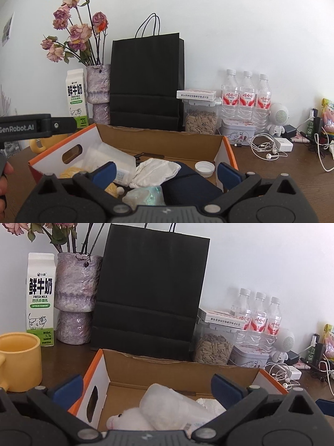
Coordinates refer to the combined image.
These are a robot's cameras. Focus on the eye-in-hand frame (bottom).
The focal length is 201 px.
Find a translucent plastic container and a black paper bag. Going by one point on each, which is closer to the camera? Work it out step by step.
Translucent plastic container: at (170, 406), depth: about 21.2 cm
Black paper bag: at (151, 291), depth: about 48.0 cm
Compare the depths: 21.2 < 48.0
Answer: translucent plastic container
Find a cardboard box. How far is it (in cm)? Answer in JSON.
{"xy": [170, 364], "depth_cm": 35.5}
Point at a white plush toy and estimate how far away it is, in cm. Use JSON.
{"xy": [127, 421], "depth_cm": 21.3}
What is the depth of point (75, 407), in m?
0.188
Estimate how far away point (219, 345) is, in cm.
50.1
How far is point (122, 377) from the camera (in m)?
0.362
